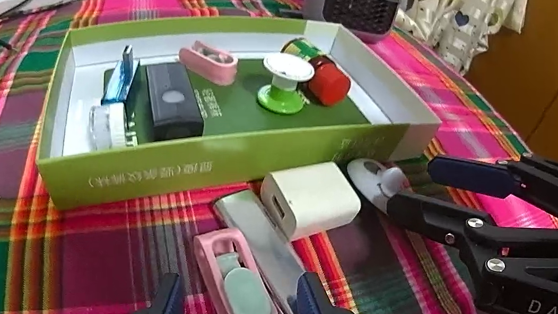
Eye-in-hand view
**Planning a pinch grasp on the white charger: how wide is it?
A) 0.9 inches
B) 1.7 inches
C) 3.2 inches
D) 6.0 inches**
B

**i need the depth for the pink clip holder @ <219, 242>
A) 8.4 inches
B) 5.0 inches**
B

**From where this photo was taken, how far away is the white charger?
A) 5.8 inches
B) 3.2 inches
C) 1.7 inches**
A

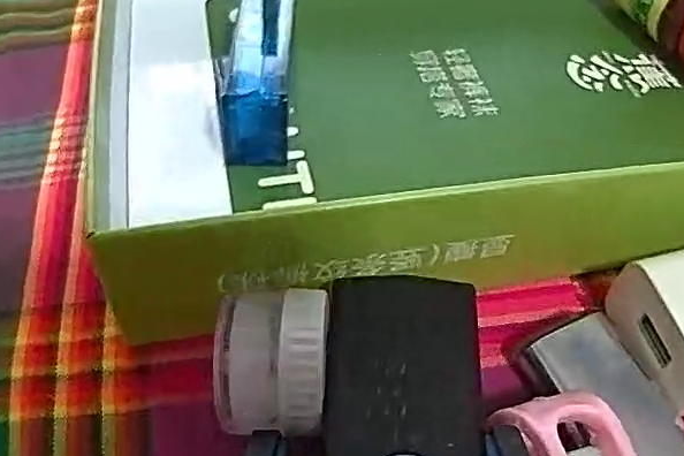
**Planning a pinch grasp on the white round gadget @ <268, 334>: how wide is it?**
0.7 inches

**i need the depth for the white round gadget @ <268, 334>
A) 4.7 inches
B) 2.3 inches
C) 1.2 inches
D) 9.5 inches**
A

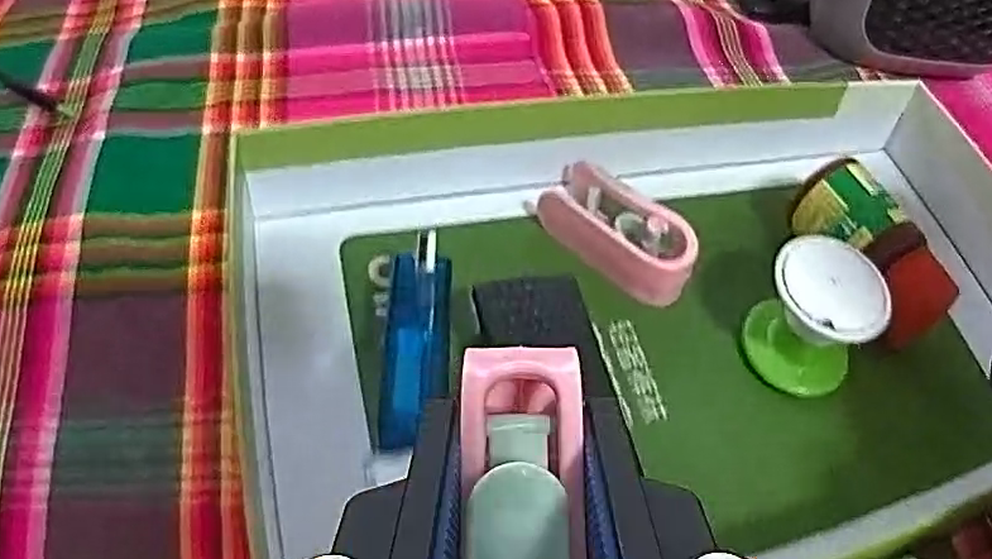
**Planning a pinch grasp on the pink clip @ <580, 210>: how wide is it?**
1.0 inches

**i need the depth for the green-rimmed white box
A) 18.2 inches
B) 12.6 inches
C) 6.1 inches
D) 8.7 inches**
D

